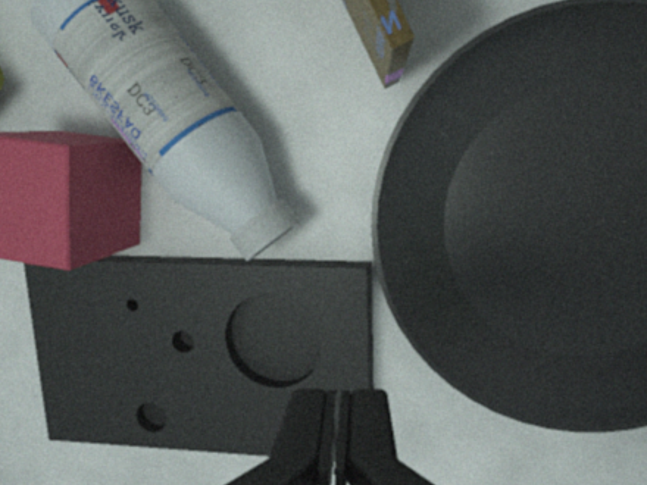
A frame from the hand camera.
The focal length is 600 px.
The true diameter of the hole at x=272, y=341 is 0.050 meters.
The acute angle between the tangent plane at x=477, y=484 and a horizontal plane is 0 degrees.
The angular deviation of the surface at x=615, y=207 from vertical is 90 degrees.
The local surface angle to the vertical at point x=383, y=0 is 79 degrees.
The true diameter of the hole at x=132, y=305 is 0.007 meters.
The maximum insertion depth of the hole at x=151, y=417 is 0.007 meters.
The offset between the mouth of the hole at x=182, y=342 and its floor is 0.010 meters.
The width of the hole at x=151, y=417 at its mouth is 0.017 meters.
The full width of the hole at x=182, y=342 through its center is 0.012 meters.
